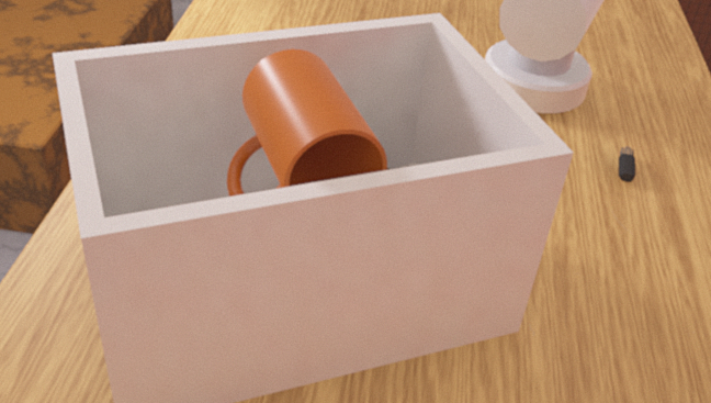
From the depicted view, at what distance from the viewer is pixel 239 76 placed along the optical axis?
596 millimetres

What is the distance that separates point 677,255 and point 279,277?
0.39 m

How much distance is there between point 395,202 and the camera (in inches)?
18.51

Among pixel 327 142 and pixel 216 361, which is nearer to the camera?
pixel 216 361

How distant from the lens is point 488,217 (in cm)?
50.9

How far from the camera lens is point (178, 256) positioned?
0.44 m

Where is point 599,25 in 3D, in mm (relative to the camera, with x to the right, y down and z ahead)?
(321, -231, 1035)

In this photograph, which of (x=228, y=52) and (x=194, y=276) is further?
(x=228, y=52)

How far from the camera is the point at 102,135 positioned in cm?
58.6

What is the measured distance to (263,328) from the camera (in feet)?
1.64

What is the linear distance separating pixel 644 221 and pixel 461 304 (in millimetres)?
258

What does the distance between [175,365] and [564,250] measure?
35.7cm

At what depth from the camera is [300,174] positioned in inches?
21.06

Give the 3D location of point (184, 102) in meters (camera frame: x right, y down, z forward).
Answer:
(-0.129, -0.075, 0.593)

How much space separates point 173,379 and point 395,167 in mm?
299

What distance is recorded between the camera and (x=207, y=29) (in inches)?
37.37

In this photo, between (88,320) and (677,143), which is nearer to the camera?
(88,320)
